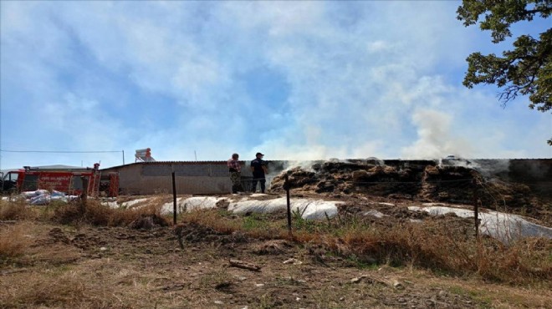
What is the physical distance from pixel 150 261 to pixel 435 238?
422 centimetres

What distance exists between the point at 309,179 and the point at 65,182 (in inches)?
409

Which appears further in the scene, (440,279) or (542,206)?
(542,206)

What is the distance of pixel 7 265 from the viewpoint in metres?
5.56

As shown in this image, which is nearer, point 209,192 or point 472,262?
point 472,262

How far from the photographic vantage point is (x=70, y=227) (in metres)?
8.92

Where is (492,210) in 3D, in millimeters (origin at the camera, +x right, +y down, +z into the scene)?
(5387, 1386, 10680)

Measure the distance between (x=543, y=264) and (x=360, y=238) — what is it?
247 cm

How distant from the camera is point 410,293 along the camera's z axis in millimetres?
4840

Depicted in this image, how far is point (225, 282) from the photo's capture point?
4.87 meters

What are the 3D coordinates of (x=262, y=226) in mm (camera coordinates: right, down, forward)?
(-274, 1436, 8508)

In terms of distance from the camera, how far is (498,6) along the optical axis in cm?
1162

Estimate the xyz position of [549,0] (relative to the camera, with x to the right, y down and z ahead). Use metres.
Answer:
(7.32, -4.14, 11.49)

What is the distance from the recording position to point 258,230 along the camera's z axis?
7.92 metres

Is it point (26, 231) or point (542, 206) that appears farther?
point (542, 206)

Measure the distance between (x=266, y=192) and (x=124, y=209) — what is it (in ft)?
15.1

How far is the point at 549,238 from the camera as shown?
25.3ft

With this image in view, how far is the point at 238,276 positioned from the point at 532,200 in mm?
11102

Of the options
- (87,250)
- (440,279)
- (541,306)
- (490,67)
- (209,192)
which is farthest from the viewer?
(209,192)

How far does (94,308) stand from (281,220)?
5.80 meters

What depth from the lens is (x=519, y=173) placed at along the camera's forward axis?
13.8 metres

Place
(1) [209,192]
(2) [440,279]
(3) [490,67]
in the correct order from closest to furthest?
(2) [440,279] → (3) [490,67] → (1) [209,192]

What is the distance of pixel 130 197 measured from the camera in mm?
14680
